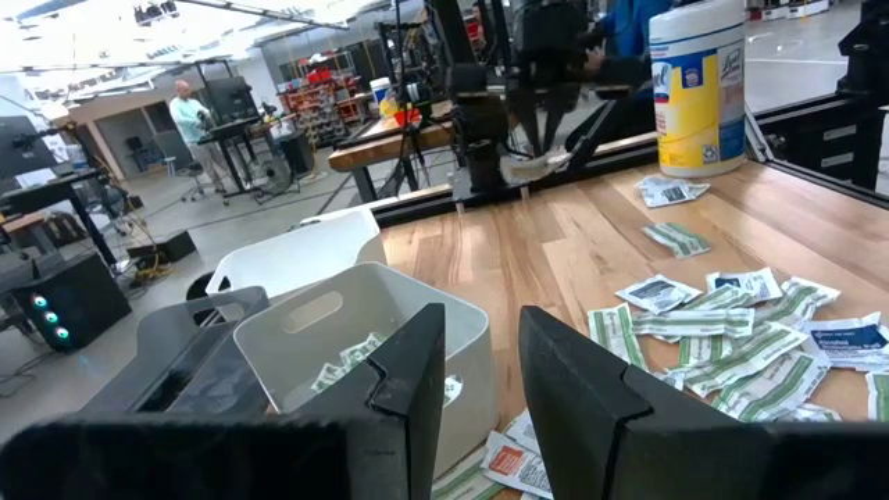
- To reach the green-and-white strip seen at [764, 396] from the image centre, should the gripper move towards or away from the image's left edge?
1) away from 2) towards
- 1
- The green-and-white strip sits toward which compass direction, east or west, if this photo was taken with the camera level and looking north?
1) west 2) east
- 2
